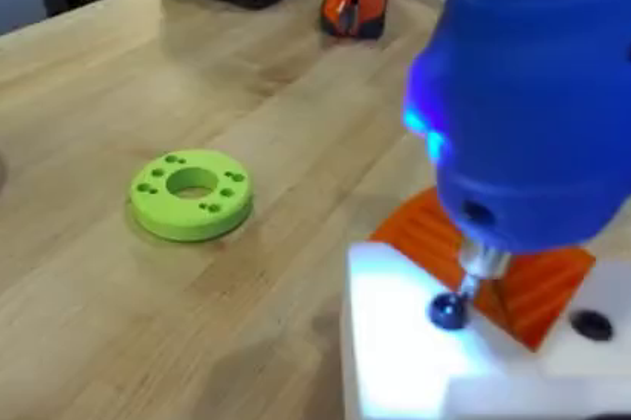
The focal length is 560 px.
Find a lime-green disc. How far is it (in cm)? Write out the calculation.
Pixel: (193, 185)
Endpoints: (130, 195), (251, 195)
Apparent size = 251 − 130 = 121 px
Physical size ≈ 8.6 cm
Distance = focal length × physical size ÷ apparent size = 560 × 8.6 ÷ 121 = 39.8 cm
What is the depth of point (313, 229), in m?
0.42
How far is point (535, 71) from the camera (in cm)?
9.0
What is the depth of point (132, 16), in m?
0.70
